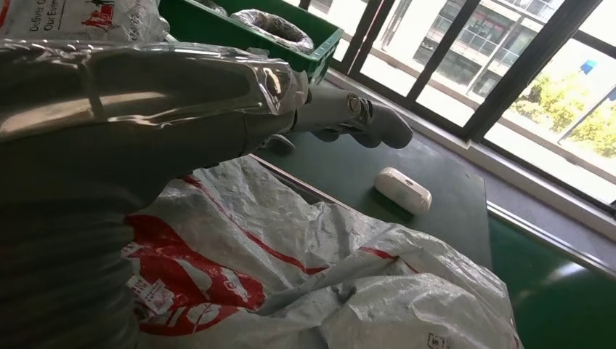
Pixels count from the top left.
camera-nearest of the spot at pixel (136, 29) and the spot at pixel (402, 191): The spot at pixel (136, 29)
the spot at pixel (136, 29) / the spot at pixel (402, 191) distance: 0.360 m
